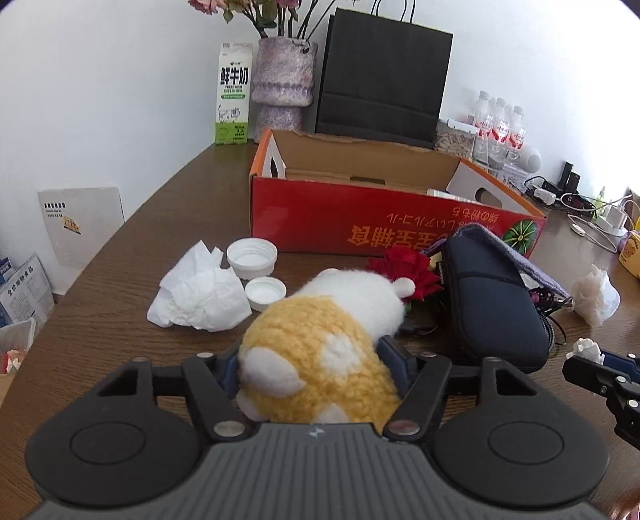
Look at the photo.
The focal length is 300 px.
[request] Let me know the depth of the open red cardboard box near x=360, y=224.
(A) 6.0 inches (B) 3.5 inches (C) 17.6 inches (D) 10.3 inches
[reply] (D)
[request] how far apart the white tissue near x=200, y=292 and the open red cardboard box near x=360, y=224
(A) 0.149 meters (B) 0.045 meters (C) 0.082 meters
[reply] (A)
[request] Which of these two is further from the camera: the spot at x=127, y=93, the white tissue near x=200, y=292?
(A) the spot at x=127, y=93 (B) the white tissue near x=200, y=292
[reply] (A)
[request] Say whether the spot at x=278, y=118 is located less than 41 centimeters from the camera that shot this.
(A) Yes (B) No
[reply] (B)
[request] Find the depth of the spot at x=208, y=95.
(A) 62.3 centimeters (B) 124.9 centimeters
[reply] (A)
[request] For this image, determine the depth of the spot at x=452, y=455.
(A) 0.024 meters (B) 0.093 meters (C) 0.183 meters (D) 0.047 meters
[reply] (D)
